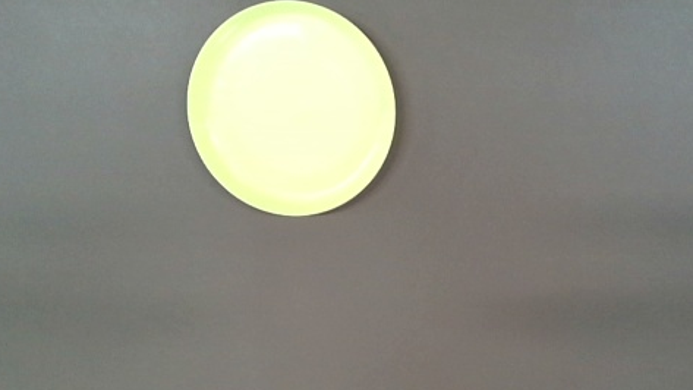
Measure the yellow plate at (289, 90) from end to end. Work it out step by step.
Real span ≈ 18.6 cm
Edges: (291, 0), (291, 214)
Apparent span = 214 - 0 = 214 px
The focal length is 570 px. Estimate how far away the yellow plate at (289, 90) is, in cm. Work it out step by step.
Distance = focal length · real span / apparent span = 570 · 18.6 / 214 = 49.5 cm
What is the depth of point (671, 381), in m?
0.581
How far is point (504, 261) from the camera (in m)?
0.551
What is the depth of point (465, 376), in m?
0.588
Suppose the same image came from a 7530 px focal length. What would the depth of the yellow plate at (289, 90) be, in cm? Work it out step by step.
Distance = focal length · real span / apparent span = 7530 · 18.6 / 214 = 654.5 cm
